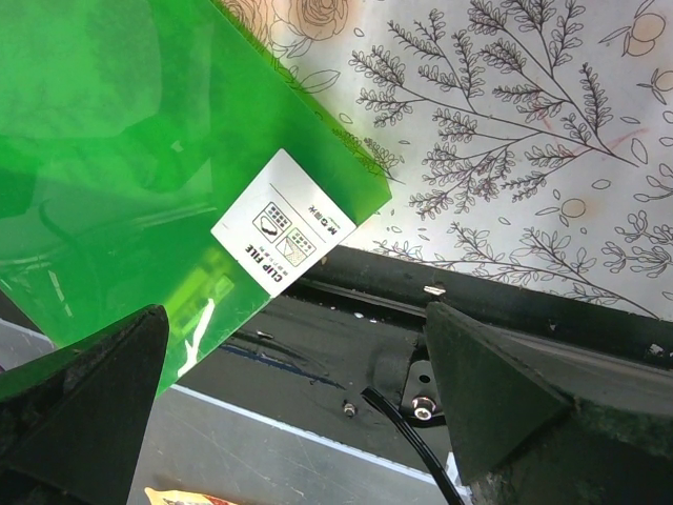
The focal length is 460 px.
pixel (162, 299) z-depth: 0.303 meters
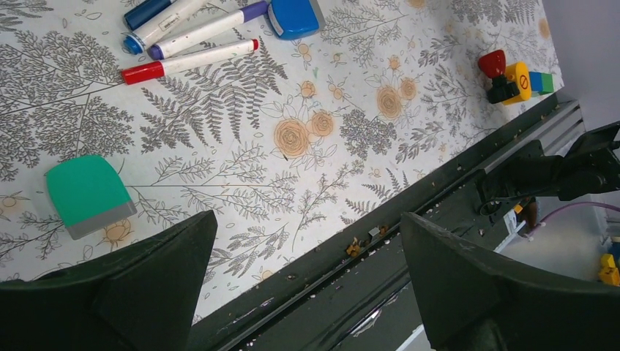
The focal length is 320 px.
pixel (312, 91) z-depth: 0.341 meters
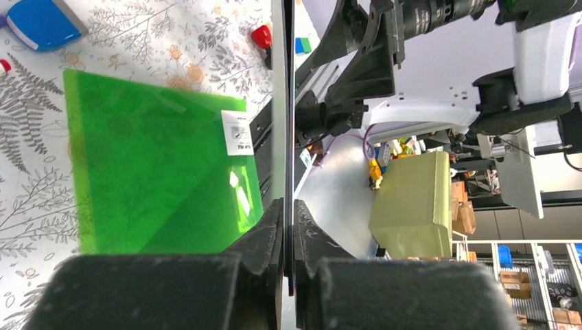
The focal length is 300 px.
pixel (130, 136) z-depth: 0.341 meters
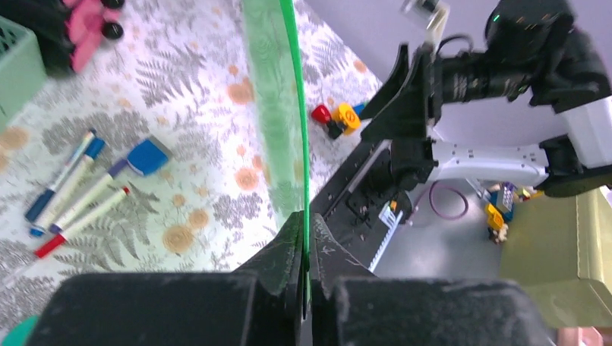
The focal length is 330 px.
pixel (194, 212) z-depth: 0.485 meters
